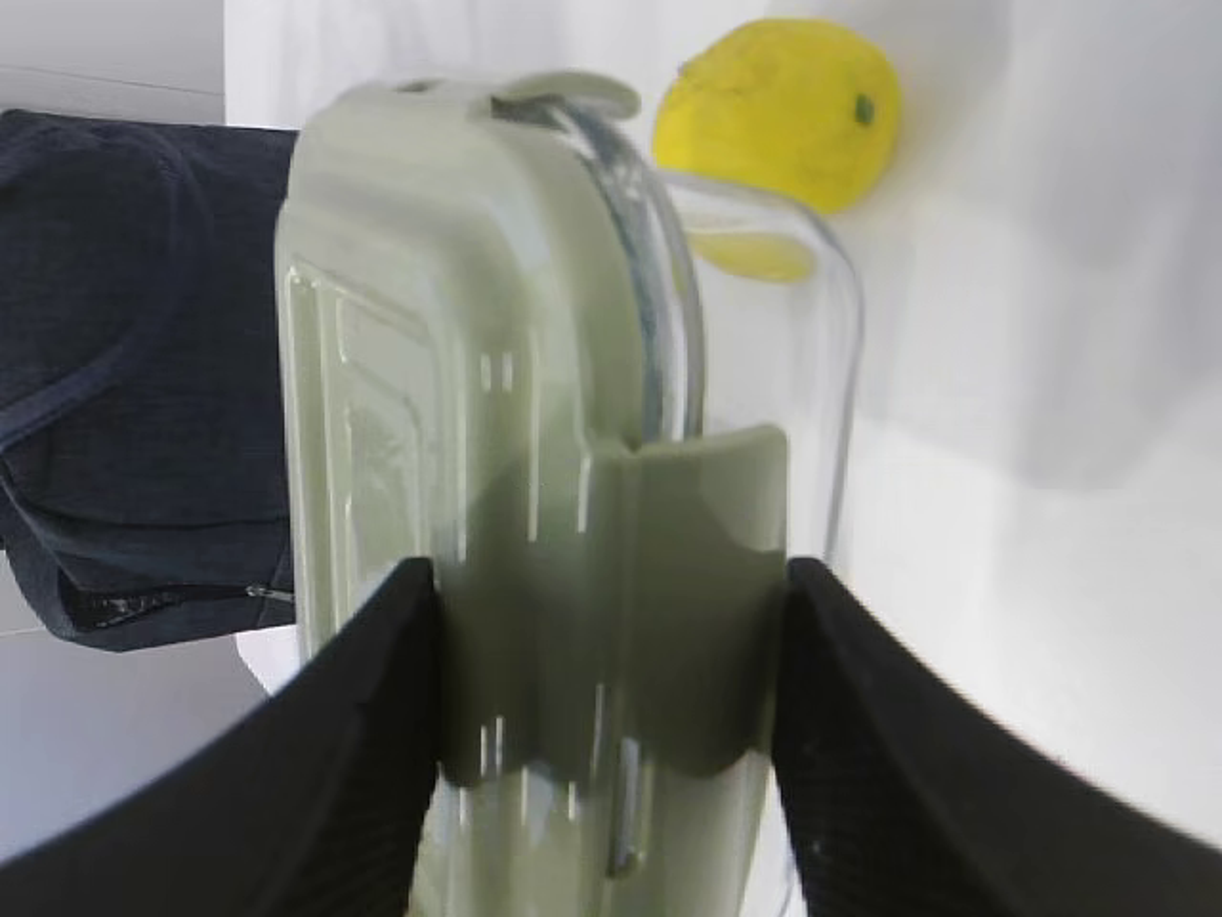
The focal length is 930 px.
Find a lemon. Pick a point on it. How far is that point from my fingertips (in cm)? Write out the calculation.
Where the fingertips would meet: at (606, 620), depth ~ 12.1 cm
Lemon: at (787, 109), depth ~ 21.4 cm
Forward = object depth - fingertip depth = 21.4 - 12.1 = 9.3 cm
Right of the fingertips ~ 4.0 cm
Down from the fingertips ~ -9.7 cm
Straight-line distance = sqrt(forward**2 + right**2 + down**2) = sqrt(9.3**2 + 4.0**2 + (-9.7)**2) = 14.0 cm
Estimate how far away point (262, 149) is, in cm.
46.6
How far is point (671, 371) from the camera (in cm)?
9.4
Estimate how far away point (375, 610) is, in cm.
10.0
